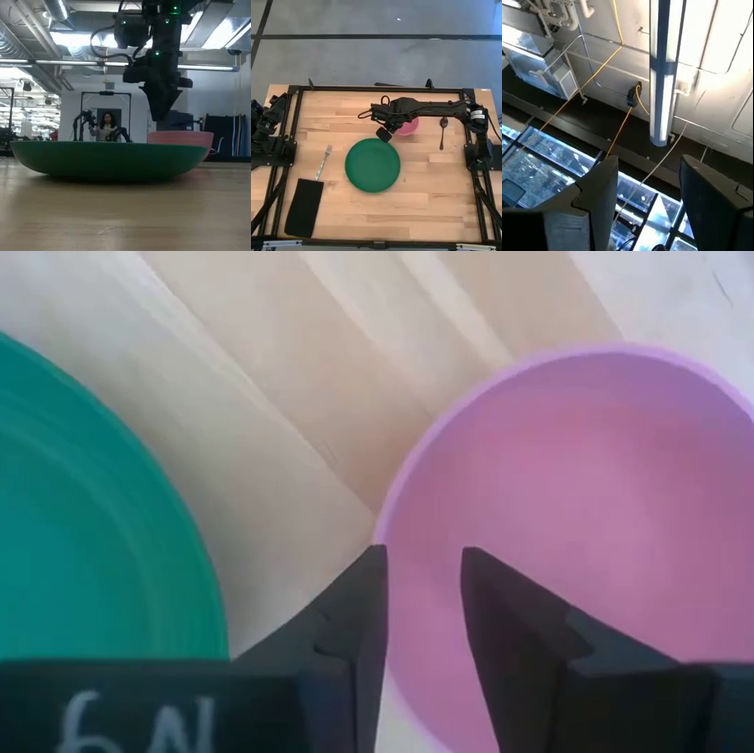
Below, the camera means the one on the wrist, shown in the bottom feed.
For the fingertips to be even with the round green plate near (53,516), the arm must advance seven centimetres.
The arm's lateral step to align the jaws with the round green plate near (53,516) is fourteen centimetres to the left.
